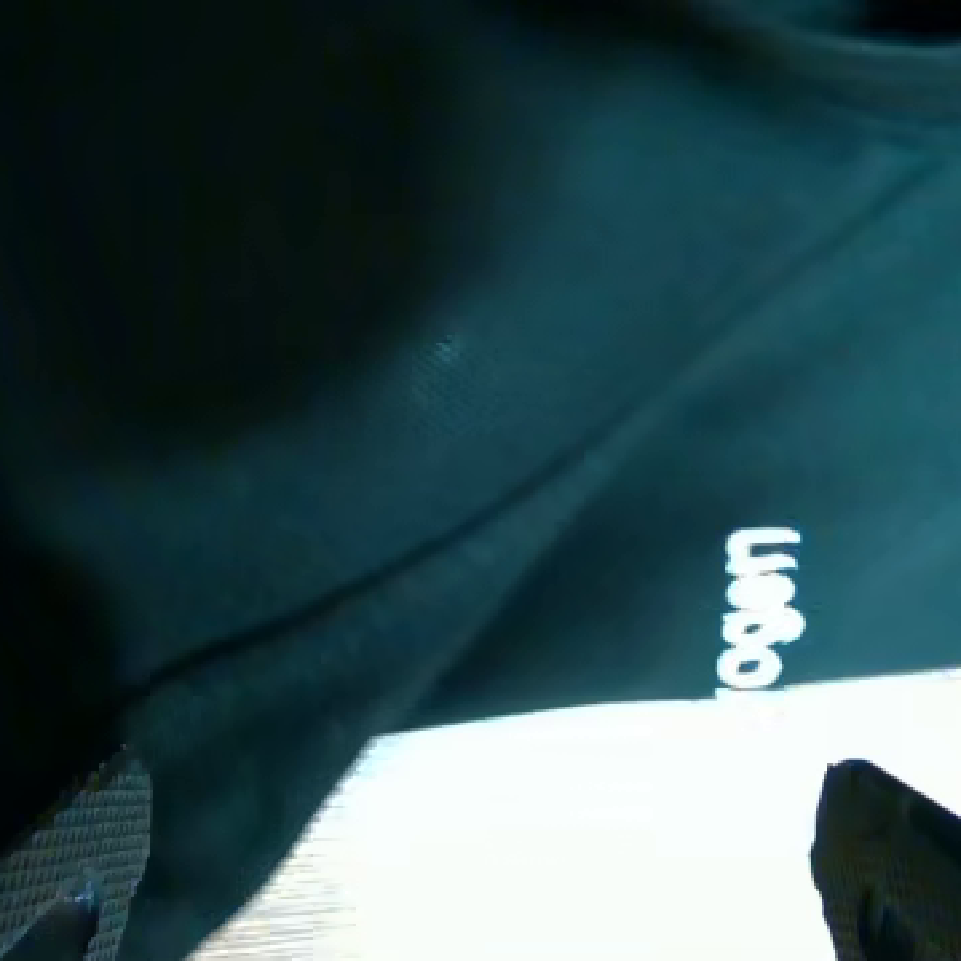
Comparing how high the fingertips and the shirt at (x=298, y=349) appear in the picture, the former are lower.
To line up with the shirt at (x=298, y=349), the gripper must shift left.
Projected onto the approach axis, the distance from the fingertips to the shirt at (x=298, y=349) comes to 4.6 centimetres.
